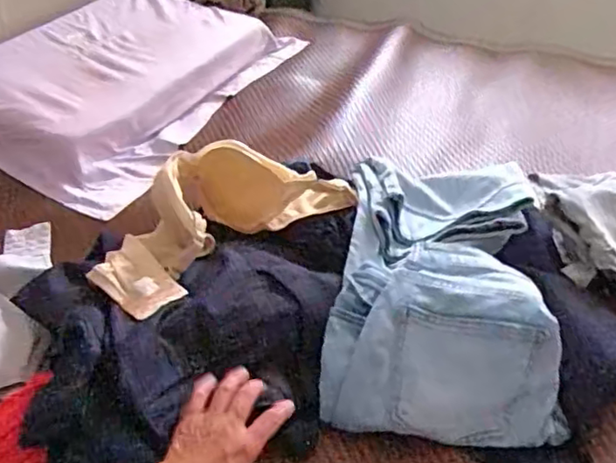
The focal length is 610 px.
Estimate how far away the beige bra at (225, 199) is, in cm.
80.0
